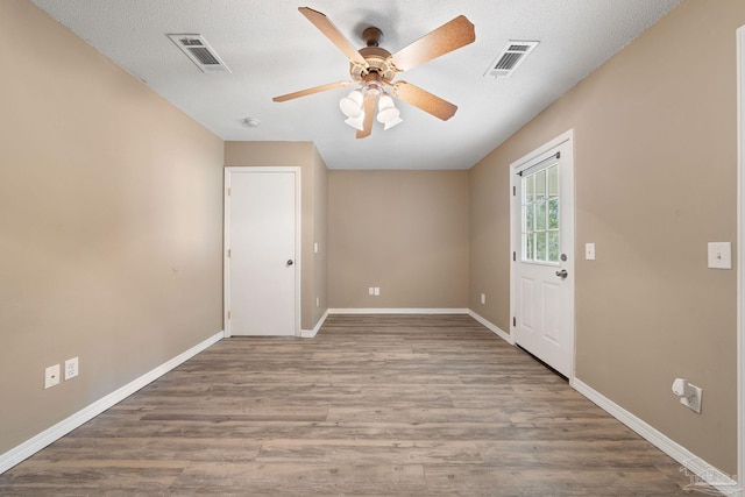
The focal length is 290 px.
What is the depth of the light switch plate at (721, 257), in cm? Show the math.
Edges: (719, 241), (719, 268)
Physical size ≈ 12.6 cm
Size in the image = 268 - 241 = 27 px
Distance from the camera = focal length × physical size / size in the image = 290 × 12.6 / 27 = 135.3 cm
